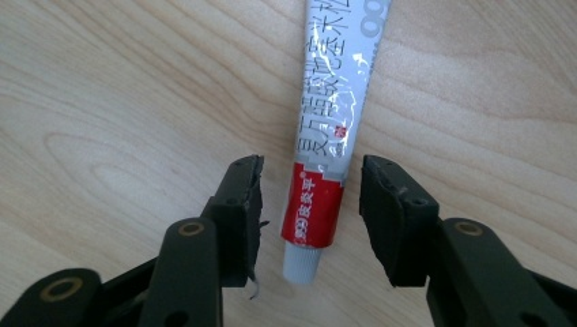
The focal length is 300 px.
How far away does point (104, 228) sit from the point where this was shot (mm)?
Around 129 millimeters.

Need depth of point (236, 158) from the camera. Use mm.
About 120 millimeters.

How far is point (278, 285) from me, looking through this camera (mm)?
It's roughly 135 millimeters from the lens.

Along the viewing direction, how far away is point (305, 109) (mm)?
Point (305, 109) sits about 100 millimeters away.

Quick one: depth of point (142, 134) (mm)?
118 millimeters or so.

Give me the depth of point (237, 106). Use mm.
Approximately 114 millimeters.

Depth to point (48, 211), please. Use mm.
About 128 millimeters from the camera.

